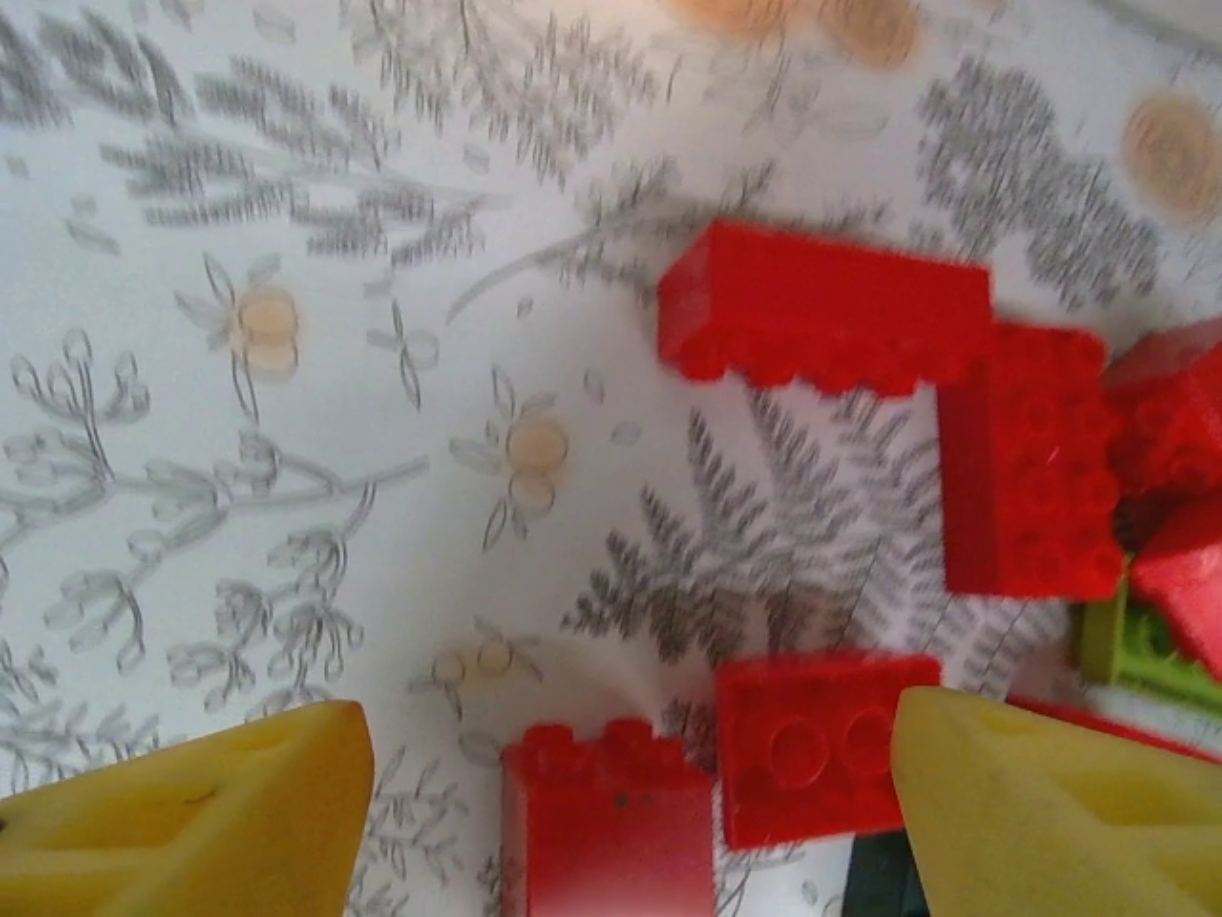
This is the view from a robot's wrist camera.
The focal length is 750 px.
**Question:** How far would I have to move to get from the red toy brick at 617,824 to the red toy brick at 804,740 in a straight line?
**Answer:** 4.2 centimetres.

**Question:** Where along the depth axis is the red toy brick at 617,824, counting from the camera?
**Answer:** 12.1 centimetres.

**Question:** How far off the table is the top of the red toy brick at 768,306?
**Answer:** 3.1 centimetres.

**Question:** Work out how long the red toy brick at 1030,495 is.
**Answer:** 6.1 centimetres.

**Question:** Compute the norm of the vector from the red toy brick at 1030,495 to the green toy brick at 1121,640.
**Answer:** 5.3 centimetres.

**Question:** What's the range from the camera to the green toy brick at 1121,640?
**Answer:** 18.0 centimetres.

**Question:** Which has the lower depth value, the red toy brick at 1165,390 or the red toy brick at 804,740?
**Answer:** The red toy brick at 804,740.

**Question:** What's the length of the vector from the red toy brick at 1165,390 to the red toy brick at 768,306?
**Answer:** 10.4 centimetres.

